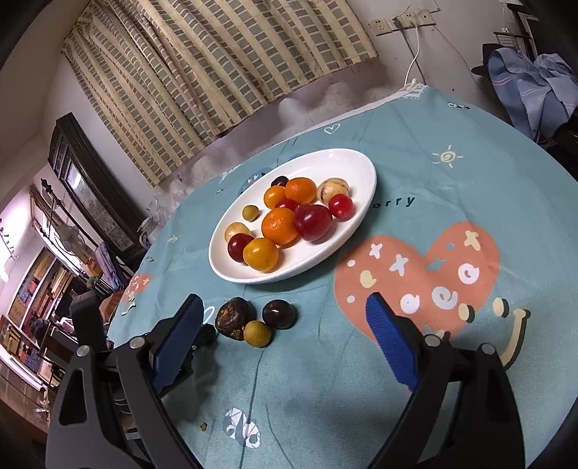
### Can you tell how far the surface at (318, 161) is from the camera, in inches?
Around 13.8in.

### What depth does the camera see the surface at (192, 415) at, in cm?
Somewhere near 16.4cm.

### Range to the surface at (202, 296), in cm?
The camera is 30.2cm from the surface at (202, 296).

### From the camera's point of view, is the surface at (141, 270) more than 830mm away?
Nope.

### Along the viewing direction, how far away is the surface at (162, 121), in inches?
Approximately 39.3in.

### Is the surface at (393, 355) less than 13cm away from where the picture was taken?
Yep.

